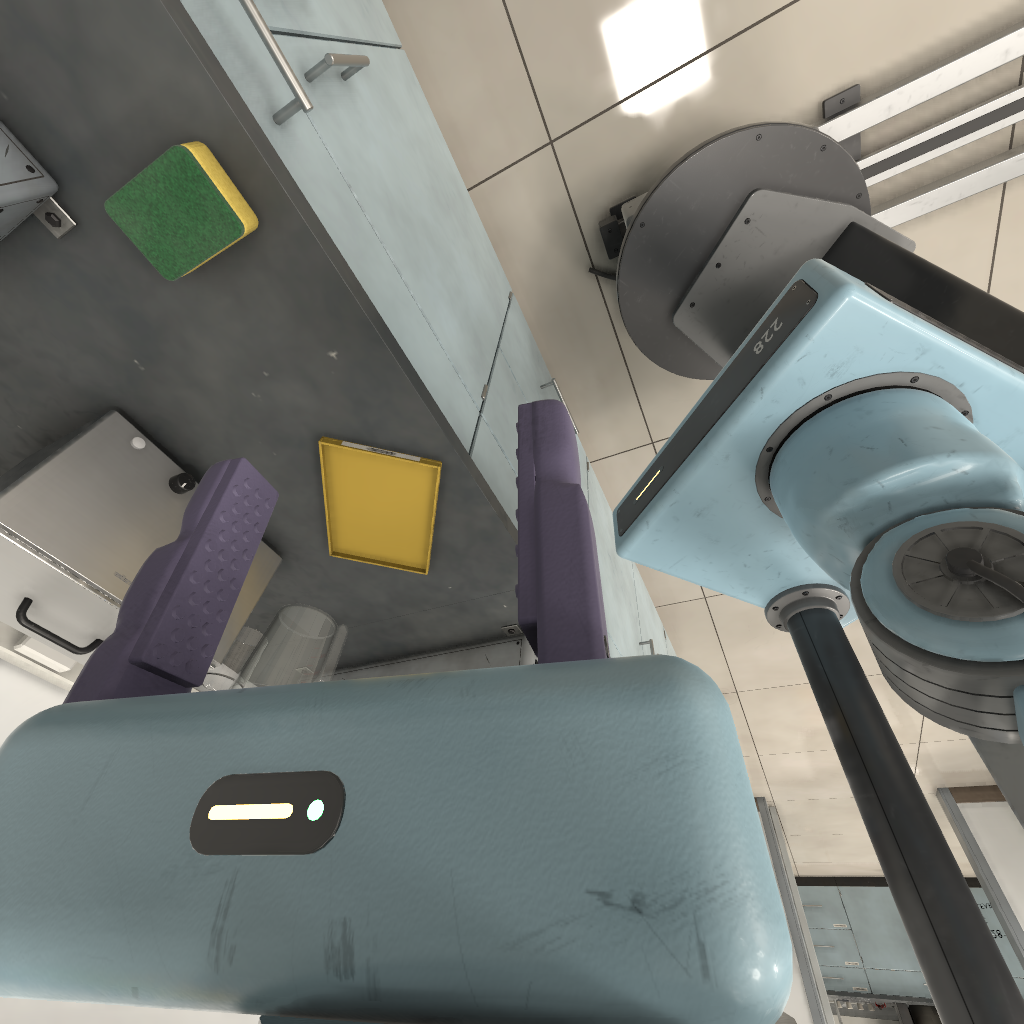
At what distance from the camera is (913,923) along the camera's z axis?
0.358 meters

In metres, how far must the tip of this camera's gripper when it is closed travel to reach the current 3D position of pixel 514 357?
0.902

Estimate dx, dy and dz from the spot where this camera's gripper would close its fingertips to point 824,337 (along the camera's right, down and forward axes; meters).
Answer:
(0.233, -0.112, 0.245)

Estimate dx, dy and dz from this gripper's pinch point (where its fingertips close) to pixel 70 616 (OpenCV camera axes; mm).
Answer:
(-473, 131, 395)

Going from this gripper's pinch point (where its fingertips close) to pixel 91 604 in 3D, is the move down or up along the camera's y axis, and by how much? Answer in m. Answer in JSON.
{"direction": "down", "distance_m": 0.115}

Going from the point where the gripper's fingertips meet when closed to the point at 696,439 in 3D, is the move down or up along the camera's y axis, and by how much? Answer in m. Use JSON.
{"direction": "up", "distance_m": 0.049}

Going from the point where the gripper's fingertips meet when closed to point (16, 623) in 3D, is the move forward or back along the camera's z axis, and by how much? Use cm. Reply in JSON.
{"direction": "forward", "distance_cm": 41.6}

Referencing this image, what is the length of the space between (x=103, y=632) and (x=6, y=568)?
11.0 centimetres

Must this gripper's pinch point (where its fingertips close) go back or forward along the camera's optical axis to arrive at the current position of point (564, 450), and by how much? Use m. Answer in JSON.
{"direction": "back", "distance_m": 0.018}

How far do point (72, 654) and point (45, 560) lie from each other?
19.5 cm

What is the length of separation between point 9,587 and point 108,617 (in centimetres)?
9.1

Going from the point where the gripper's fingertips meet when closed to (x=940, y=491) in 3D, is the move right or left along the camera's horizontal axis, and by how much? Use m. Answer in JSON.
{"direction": "right", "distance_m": 0.284}

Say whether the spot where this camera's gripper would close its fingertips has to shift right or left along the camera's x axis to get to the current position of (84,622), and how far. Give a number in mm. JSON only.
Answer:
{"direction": "left", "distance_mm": 464}

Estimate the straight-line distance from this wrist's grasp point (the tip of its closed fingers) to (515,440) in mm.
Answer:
723

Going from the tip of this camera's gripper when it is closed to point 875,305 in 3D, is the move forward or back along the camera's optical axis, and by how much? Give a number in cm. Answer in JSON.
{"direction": "forward", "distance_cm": 22.9}

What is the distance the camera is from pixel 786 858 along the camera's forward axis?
3137 millimetres

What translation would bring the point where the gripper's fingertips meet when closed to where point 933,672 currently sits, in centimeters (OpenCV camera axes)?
(23.4, 11.0, 15.2)

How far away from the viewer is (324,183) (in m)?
0.489

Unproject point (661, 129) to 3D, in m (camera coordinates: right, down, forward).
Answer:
(0.298, -0.763, 0.959)

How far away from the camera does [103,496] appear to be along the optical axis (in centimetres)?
50.5
